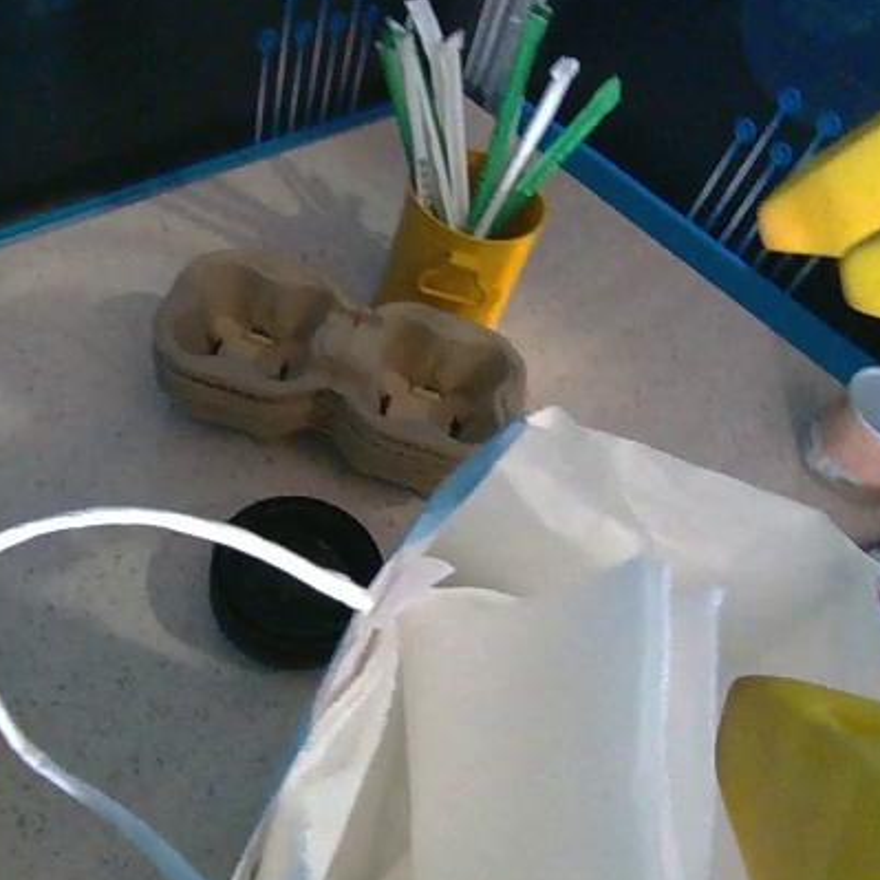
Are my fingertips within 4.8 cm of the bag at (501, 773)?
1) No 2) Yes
1) No
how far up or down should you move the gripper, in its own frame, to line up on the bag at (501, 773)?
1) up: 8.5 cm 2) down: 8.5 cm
2) down: 8.5 cm
